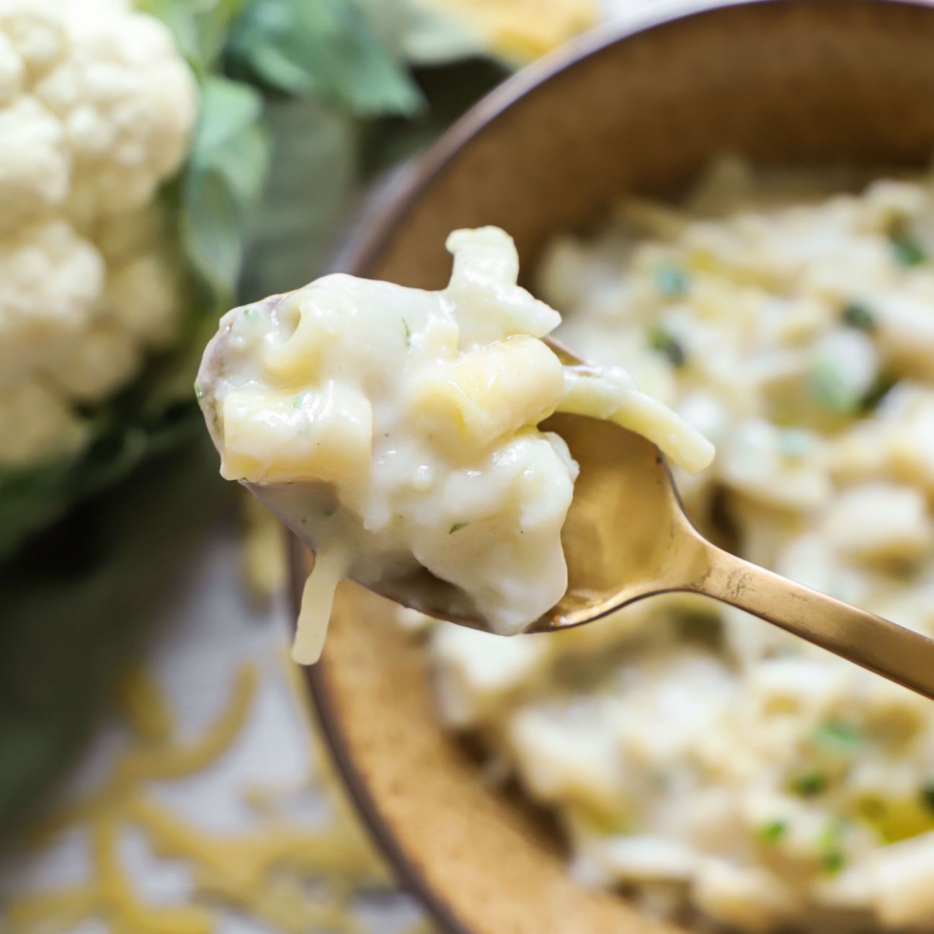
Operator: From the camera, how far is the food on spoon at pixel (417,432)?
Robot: approx. 213 mm
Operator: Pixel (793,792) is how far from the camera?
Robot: approx. 272 mm
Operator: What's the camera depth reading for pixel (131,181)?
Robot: approx. 277 mm
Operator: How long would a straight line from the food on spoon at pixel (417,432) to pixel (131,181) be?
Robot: approx. 90 mm
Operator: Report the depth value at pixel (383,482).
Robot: approx. 213 mm
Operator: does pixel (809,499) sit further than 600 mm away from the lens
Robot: no
